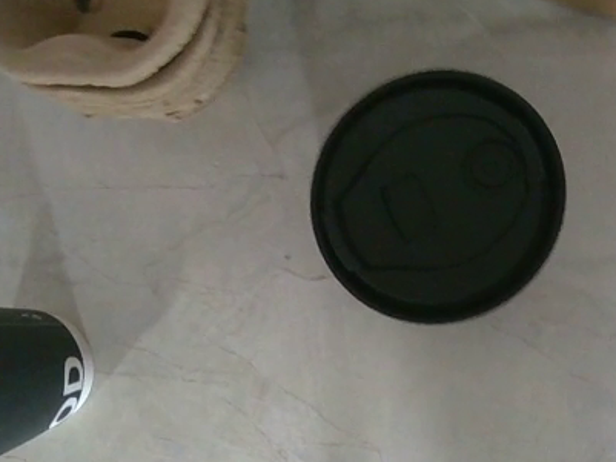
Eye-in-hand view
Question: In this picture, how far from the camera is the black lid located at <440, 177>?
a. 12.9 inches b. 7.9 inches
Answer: b.

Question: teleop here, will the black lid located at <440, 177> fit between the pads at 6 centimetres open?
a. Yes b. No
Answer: b.

